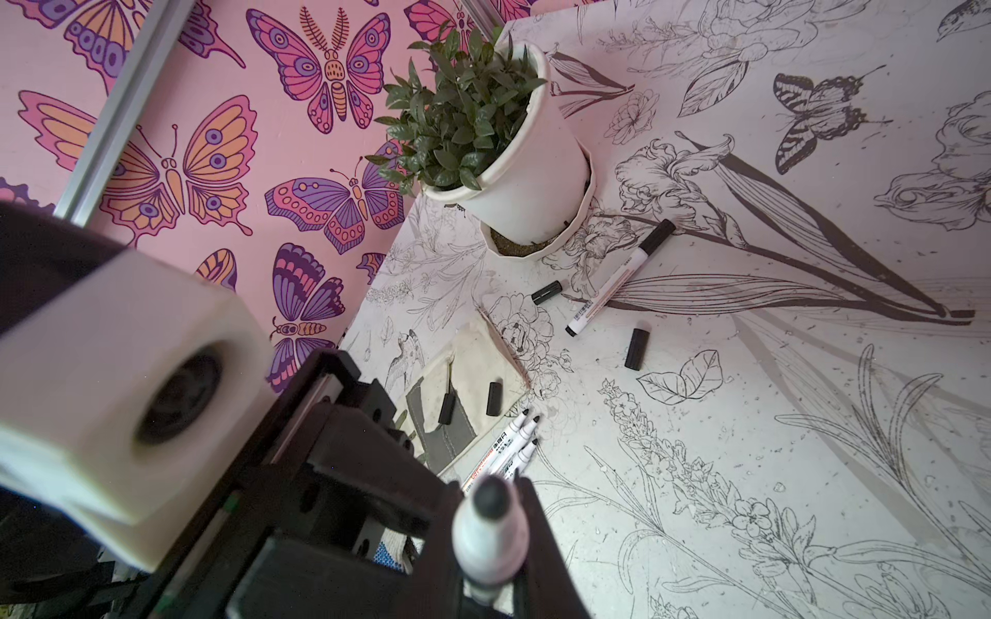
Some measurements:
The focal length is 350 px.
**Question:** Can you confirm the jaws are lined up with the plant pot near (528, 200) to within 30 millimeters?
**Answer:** No

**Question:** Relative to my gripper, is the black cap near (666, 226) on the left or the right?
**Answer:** Pretty sure it's right.

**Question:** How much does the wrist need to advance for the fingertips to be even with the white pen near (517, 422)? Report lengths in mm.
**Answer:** The white pen near (517, 422): 212 millimeters.

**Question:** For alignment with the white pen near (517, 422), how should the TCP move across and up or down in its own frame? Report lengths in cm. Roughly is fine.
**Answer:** Aligning the claw with the white pen near (517, 422) in the gripper's frame takes 4 centimeters to the right and 18 centimeters down.

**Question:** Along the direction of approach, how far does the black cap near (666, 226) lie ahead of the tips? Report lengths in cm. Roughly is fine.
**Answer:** Close to 26 centimeters.

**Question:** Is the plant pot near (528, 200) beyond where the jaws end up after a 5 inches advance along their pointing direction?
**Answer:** Yes

